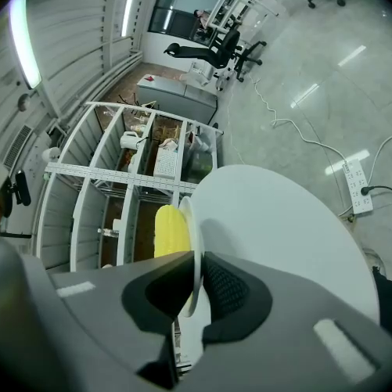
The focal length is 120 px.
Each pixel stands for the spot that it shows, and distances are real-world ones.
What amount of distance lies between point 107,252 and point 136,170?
1.13 metres

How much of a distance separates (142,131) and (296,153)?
1514 mm

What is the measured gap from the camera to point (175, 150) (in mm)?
1248

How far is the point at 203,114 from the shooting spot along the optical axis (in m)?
1.96

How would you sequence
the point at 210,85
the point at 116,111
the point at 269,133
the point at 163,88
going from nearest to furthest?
1. the point at 269,133
2. the point at 116,111
3. the point at 163,88
4. the point at 210,85

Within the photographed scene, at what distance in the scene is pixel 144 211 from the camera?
1.52 metres

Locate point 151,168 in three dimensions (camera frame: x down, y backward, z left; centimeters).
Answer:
(-40.4, -167.7, 66.2)

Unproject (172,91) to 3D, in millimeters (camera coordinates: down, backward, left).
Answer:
(-1735, -1583, 408)

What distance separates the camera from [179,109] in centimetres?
187.7

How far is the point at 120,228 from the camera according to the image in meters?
0.85

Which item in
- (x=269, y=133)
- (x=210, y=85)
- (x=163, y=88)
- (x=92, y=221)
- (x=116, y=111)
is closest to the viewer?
(x=269, y=133)

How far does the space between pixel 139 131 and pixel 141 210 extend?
997mm

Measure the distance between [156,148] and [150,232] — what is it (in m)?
1.29

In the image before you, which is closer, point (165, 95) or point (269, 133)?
point (269, 133)

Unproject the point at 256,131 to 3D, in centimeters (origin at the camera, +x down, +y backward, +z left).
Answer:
(-59.6, -94.0, -55.4)

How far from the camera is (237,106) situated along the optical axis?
1.25 metres

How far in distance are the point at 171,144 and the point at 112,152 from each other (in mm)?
795

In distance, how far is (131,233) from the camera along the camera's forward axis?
131.2 cm

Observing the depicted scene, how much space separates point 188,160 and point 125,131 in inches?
43.09

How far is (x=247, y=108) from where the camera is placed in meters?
1.07

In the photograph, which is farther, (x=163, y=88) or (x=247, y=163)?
(x=163, y=88)

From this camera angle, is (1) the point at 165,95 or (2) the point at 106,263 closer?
(2) the point at 106,263

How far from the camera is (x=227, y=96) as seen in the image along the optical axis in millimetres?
1536
